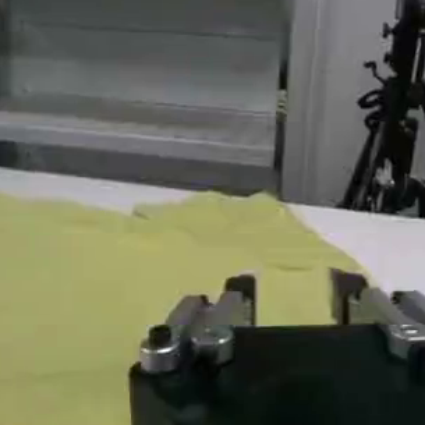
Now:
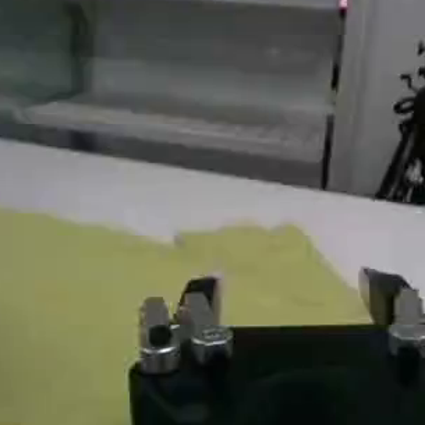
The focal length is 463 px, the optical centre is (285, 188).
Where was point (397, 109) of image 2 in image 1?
[362, 103]
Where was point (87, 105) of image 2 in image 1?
[1, 111]
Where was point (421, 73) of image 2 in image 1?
[387, 60]
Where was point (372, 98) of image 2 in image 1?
[332, 92]
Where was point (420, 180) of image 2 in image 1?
[391, 183]
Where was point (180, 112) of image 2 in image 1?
[111, 114]
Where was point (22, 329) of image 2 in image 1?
out of view
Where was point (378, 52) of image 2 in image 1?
[337, 42]
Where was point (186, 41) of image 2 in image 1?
[118, 33]
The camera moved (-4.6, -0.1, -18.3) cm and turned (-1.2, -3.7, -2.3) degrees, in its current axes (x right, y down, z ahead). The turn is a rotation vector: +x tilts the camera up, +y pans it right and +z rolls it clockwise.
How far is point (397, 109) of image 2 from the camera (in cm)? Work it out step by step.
Match in image 1: (362, 103)
Lens distortion: small
Without the rotation = (362, 103) rotated by (1.2, 3.7, 2.3) degrees = (397, 96)
Shift in y = 96 - 109 = -13 px
Pixels from centre = 96 - 188 = -92 px
Depth = (focal length × move down - pixels from centre × move ahead) / shift = (463 × (-0.1) - (-92) × (-18.3)) / (-13) = (-46.3 - 1683.6) / (-13) = -1729.9 / (-13) = 133.1 cm
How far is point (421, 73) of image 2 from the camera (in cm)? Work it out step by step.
Match in image 1: (387, 60)
Lens distortion: small
Without the rotation = (387, 60) rotated by (1.2, 3.7, 2.3) degrees = (425, 52)
Shift in y = 52 - 73 = -21 px
Pixels from centre = 52 - 188 = -136 px
Depth = (focal length × move down - pixels from centre × move ahead) / shift = (463 × (-0.1) - (-136) × (-18.3)) / (-21) = (-46.3 - 2488.8) / (-21) = -2535.1 / (-21) = 120.7 cm
